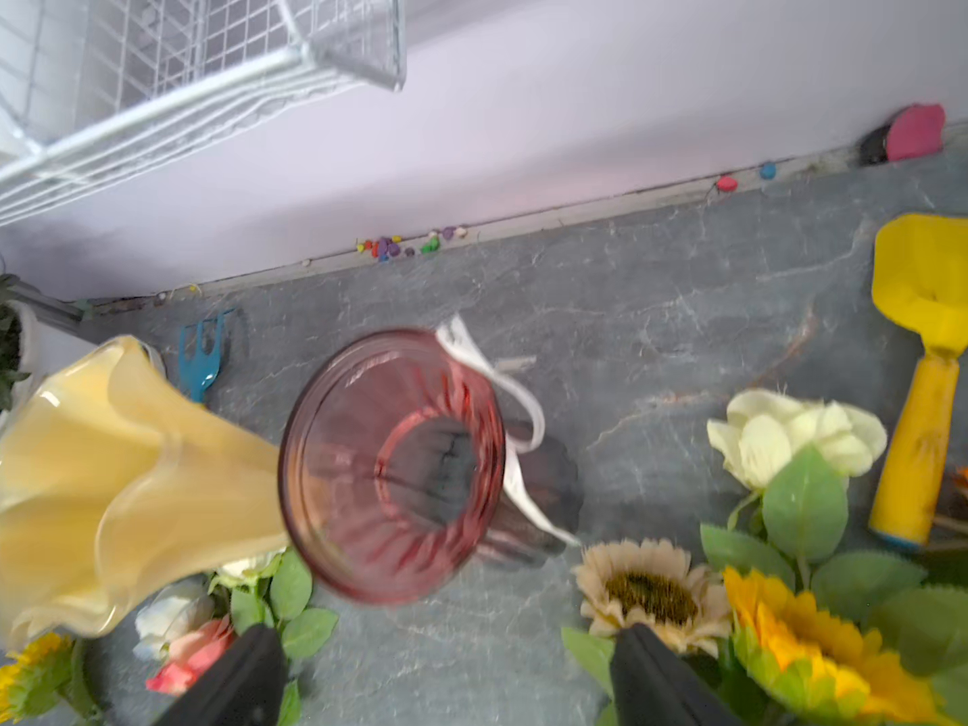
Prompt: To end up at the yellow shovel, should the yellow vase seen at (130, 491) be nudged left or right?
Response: right

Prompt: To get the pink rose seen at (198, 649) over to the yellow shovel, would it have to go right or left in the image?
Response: right

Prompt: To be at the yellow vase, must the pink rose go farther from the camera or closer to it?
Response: closer

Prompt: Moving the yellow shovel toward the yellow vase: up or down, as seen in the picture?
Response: down

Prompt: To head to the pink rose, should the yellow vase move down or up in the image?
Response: down

